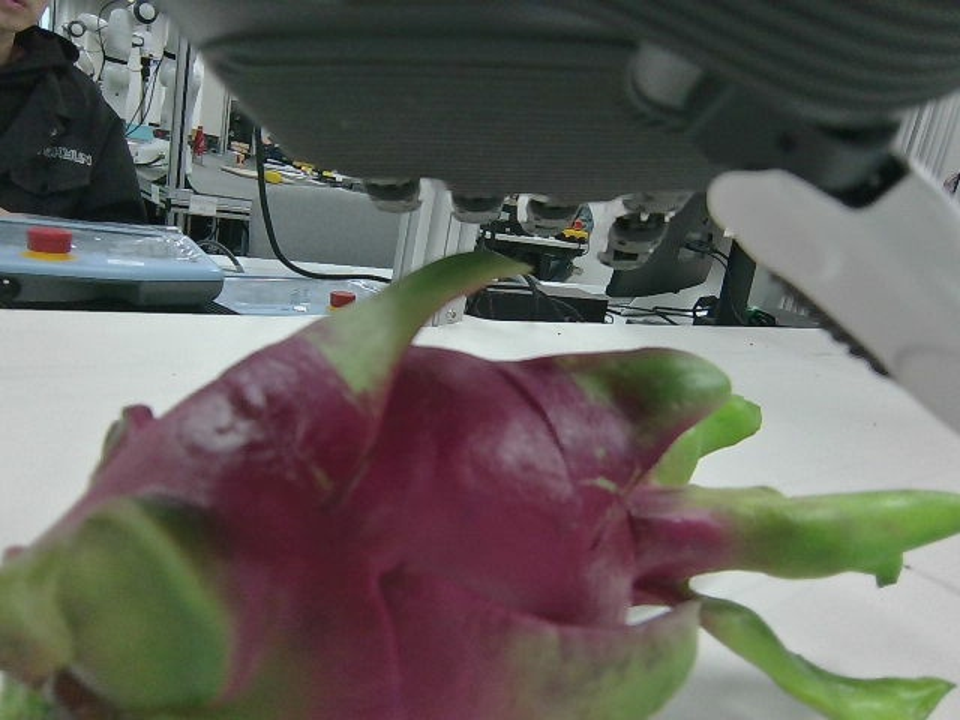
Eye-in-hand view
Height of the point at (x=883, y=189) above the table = 14.3 centimeters.
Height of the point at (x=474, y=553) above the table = 7.8 centimeters.
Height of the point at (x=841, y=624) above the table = 0.0 centimeters.
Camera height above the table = 13.6 centimeters.
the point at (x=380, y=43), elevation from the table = 14.7 centimeters.
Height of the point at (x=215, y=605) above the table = 7.5 centimeters.
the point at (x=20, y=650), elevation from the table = 6.7 centimeters.
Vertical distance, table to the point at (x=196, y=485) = 8.6 centimeters.
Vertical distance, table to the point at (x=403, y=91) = 14.3 centimeters.
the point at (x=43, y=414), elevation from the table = 0.0 centimeters.
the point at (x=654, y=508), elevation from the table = 6.9 centimeters.
